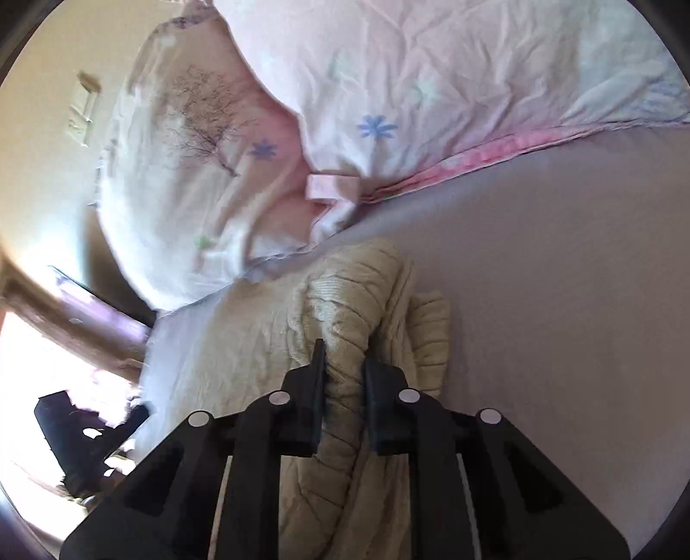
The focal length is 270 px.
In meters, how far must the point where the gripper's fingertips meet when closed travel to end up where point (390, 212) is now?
0.13

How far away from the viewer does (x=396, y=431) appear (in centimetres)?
6.9

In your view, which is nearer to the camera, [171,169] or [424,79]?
[424,79]

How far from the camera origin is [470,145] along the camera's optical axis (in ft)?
0.56

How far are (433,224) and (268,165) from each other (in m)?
0.17

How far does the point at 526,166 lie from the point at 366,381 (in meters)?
0.19

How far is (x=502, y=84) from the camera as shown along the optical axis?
0.374 feet

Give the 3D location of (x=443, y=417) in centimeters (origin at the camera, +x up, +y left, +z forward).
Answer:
(-4.0, -2.9, 6.7)

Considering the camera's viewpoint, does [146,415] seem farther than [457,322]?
Yes

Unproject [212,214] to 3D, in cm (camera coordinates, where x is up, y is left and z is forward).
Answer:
(7.7, 15.1, 27.3)

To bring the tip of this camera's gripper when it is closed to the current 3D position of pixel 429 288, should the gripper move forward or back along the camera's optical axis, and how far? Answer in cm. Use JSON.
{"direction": "forward", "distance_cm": 3.3}

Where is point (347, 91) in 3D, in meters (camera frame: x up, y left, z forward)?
(0.132, -0.003, 0.151)

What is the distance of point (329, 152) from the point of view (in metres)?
0.21

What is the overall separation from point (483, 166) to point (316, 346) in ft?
0.60

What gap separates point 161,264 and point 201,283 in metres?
0.08

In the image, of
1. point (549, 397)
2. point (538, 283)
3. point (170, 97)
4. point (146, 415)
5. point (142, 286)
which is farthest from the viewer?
point (142, 286)

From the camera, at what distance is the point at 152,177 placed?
24.8 cm

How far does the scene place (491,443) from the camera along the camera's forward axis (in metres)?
0.06

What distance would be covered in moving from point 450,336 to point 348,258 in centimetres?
7.2

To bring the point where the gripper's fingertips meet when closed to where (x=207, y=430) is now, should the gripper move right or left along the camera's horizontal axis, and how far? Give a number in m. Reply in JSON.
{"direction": "left", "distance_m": 0.040}

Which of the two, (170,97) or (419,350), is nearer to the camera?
(419,350)

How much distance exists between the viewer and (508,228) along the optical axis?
0.14 meters

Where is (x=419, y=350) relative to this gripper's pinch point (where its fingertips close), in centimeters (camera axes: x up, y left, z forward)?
(0.1, -3.8, 0.1)

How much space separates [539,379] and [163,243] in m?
0.43

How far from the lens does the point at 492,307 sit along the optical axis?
0.429ft

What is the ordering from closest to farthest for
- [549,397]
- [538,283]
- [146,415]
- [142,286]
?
[549,397] < [538,283] < [146,415] < [142,286]

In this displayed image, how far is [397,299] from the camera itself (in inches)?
5.20
